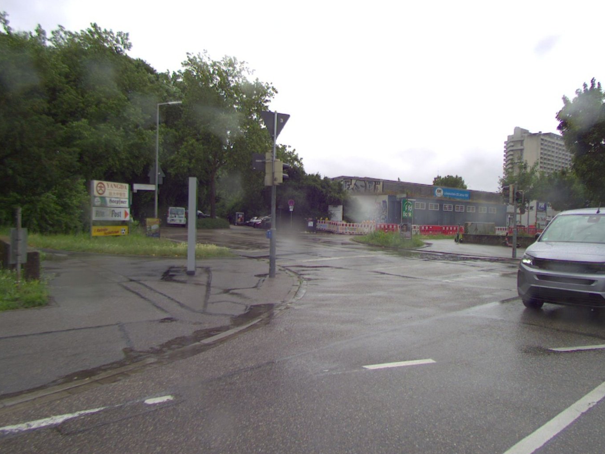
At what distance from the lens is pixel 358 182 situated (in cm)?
5407

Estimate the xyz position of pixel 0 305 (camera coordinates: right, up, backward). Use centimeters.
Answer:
(-463, -115, -678)

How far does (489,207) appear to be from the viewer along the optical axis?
63016mm

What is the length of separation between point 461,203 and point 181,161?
37075 mm

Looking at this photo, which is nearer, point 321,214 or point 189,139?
point 189,139

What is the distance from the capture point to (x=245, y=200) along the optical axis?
74.4m

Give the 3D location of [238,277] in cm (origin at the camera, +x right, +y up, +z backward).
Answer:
(-162, -123, -1115)

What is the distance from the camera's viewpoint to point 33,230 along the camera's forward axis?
22506 mm

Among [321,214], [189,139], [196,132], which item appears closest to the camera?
[189,139]

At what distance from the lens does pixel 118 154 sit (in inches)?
1414

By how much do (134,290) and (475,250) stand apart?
18.1 m

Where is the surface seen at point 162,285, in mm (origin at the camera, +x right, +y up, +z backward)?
(-2998, -1189, -9406)

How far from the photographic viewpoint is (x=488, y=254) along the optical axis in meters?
20.9

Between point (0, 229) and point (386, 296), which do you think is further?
point (0, 229)

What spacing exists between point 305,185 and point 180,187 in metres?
20.8

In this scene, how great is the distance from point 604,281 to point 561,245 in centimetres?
94

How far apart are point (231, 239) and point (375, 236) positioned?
8.71 m

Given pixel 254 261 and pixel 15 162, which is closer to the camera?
pixel 254 261

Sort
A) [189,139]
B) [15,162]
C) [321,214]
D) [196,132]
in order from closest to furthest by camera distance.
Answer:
[15,162]
[189,139]
[321,214]
[196,132]

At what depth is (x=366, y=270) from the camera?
530 inches

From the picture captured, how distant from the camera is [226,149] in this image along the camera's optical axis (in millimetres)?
40761

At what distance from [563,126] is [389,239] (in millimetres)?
16787

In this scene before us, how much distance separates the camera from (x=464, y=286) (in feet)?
34.3
